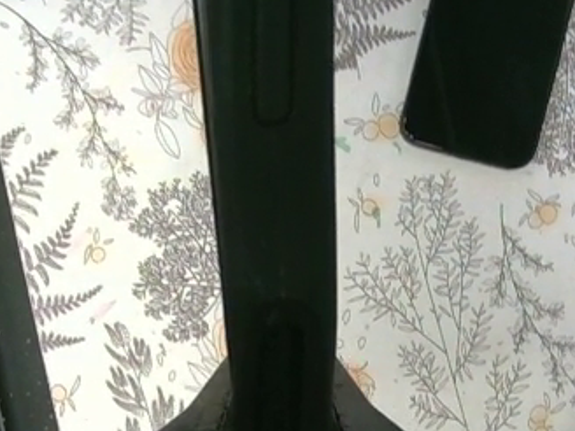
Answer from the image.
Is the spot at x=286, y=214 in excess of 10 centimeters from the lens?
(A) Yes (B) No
B

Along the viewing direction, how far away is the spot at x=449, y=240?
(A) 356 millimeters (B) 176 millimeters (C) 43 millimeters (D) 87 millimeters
A

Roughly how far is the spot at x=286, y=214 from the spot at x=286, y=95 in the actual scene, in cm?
1.3 centimeters

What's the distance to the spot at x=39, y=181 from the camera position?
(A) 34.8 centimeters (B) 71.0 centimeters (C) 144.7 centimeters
A

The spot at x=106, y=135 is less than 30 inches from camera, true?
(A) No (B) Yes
B

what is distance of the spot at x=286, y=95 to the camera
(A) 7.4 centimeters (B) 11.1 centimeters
A

